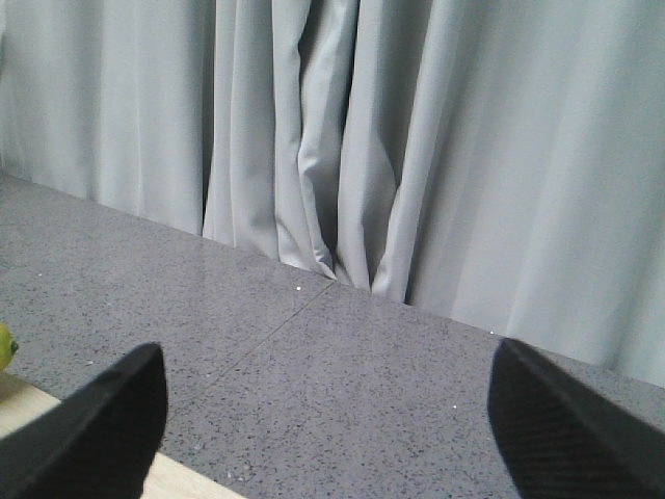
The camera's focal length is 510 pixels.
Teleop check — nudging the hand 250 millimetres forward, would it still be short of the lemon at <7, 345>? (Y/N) N.
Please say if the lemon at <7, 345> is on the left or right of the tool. Pretty sure it's left.
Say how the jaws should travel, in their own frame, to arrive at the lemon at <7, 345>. The gripper should go 208 millimetres left, 109 millimetres down and 188 millimetres forward.
